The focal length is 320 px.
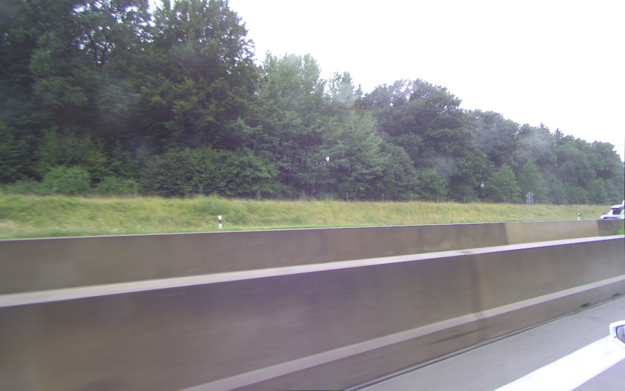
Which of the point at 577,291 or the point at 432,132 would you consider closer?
the point at 577,291

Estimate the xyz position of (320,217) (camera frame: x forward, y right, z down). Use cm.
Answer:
(2938, 53, 172)

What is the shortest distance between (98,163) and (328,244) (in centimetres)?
3715

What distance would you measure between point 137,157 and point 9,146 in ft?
35.9

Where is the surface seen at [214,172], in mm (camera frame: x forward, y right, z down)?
(36528, -11443, -2801)

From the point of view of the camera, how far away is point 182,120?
3852cm

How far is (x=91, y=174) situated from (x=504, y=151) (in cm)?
8311

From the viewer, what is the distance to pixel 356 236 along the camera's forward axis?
6.38 meters

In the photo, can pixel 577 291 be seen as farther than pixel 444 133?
No

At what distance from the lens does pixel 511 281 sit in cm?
383

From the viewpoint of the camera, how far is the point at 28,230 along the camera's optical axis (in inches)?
624

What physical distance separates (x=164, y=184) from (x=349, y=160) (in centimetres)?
2571

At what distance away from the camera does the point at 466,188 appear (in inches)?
2545

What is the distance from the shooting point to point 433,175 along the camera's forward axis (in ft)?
189

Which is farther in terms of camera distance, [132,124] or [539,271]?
[132,124]

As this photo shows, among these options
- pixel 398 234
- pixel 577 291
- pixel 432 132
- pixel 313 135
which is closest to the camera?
pixel 577 291

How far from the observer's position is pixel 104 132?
38.1 m

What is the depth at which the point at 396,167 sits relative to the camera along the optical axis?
52.1 m

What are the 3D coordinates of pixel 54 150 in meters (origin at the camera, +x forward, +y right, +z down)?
(32.27, -26.22, -4.57)

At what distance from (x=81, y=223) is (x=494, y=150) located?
7940 cm

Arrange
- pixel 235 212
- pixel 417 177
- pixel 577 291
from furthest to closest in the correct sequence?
pixel 417 177
pixel 235 212
pixel 577 291

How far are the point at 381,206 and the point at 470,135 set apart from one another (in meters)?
37.0

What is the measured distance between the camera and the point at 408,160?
5482 cm
